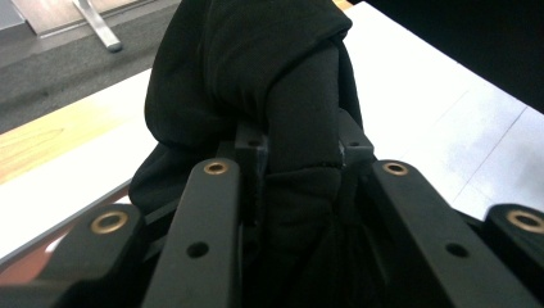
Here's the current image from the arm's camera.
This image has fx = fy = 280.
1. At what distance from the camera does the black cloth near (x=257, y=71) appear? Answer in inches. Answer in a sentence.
Relative to the camera, the black cloth near (x=257, y=71) sits at a depth of 3.7 inches.
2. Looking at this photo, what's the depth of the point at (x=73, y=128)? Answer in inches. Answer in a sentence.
Along the camera's viewing axis, the point at (x=73, y=128) is 16.1 inches out.
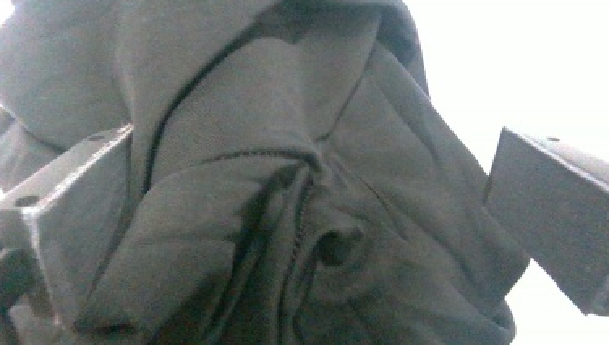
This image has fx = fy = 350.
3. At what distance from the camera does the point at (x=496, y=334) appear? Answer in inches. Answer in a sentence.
Relative to the camera, the point at (x=496, y=334) sits at a depth of 3.8 inches.
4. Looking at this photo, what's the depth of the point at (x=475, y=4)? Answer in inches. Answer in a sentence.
Along the camera's viewing axis, the point at (x=475, y=4) is 7.6 inches out.
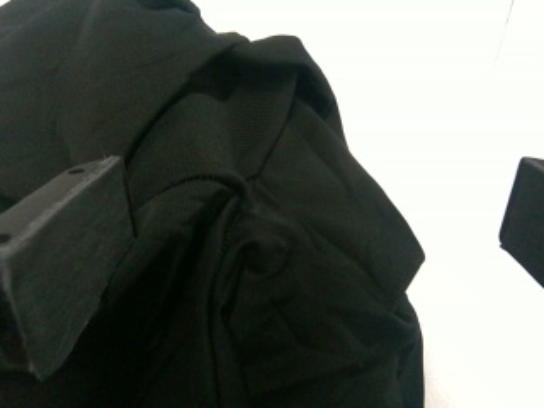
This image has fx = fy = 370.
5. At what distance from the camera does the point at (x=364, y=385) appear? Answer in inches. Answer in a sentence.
Relative to the camera, the point at (x=364, y=385) sits at a depth of 4.6 inches.
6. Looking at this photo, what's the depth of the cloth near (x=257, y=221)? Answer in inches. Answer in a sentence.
Along the camera's viewing axis, the cloth near (x=257, y=221) is 4.7 inches out.
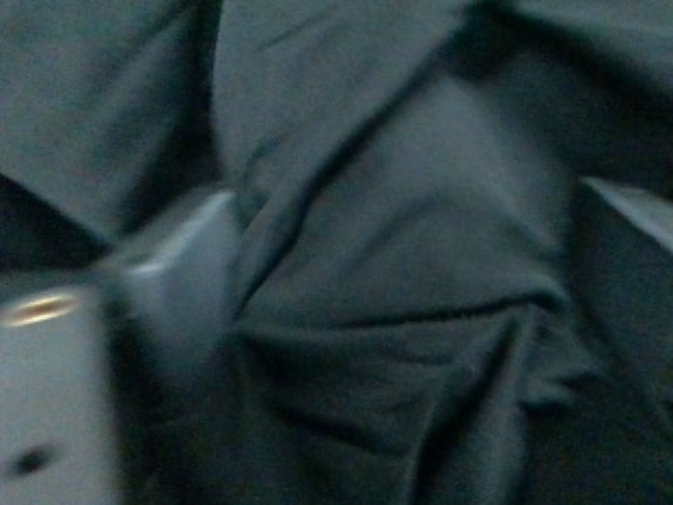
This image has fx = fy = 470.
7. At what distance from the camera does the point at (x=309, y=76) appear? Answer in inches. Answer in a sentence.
Relative to the camera, the point at (x=309, y=76) sits at a depth of 3.8 inches.
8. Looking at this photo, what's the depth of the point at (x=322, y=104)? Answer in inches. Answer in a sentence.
Along the camera's viewing axis, the point at (x=322, y=104) is 3.8 inches out.
